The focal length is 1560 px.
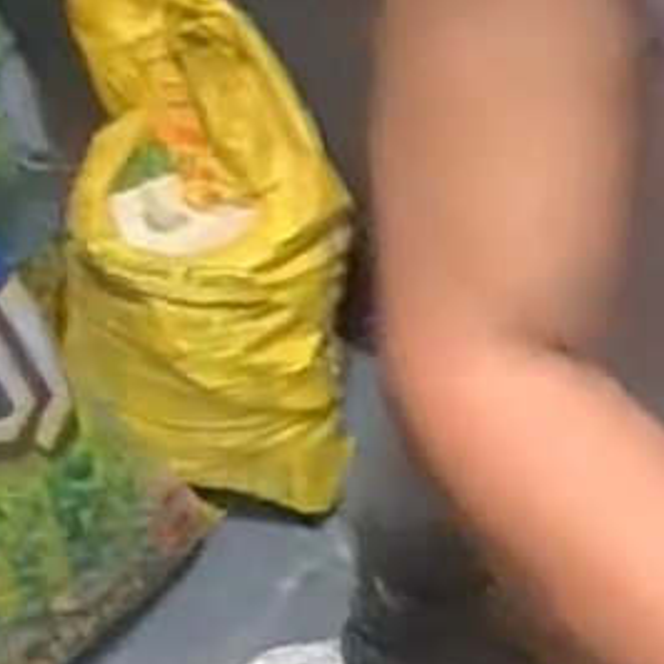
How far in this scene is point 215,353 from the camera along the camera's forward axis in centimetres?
157.4

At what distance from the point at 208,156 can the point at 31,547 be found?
0.437 meters

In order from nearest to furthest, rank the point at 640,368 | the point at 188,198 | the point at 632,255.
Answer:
the point at 632,255 → the point at 640,368 → the point at 188,198

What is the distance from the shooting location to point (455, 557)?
132.7 centimetres

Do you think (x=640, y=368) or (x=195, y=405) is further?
(x=195, y=405)

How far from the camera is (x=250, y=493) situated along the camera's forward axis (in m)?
1.655

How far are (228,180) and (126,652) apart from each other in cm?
48.9

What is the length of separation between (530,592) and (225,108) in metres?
1.145

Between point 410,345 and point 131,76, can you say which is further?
point 131,76

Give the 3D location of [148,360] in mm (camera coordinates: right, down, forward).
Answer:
(-186, 29, 1582)

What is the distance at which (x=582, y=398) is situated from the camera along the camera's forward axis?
0.525 metres

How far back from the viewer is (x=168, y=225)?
1574mm

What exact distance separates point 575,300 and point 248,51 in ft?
3.447

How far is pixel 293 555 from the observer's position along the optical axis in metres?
1.649

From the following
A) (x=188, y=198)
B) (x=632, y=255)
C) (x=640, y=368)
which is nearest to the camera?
(x=632, y=255)

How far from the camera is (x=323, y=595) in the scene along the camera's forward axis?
162.6 centimetres

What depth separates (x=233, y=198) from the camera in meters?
1.578

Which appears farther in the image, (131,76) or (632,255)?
(131,76)

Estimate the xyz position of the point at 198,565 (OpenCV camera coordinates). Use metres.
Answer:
(-0.139, 0.243, 1.636)

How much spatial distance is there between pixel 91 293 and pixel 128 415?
0.441 ft

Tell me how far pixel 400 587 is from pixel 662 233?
0.853m

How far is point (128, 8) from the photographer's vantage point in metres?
1.572

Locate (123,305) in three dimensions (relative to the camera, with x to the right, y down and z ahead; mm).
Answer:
(-213, -27, 1595)
